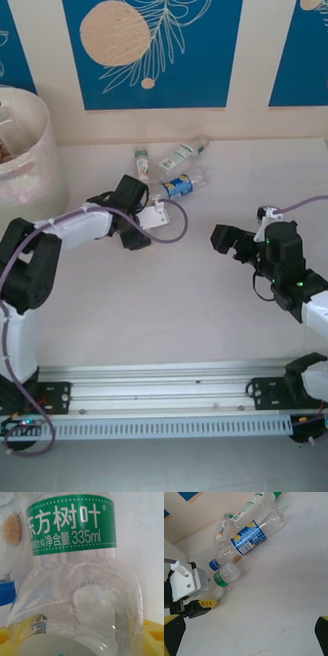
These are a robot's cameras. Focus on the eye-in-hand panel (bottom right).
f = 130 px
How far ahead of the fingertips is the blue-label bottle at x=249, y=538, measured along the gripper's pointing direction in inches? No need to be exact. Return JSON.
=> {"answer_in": 10}
